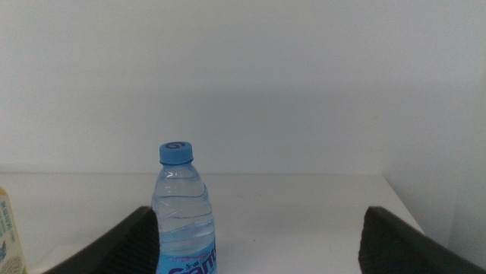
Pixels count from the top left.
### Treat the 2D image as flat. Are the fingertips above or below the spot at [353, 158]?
below

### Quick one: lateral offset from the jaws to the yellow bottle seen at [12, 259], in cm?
left: 23.9 centimetres

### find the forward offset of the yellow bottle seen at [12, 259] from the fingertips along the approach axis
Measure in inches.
about 7.1 inches

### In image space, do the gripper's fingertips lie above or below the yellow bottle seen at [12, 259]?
above

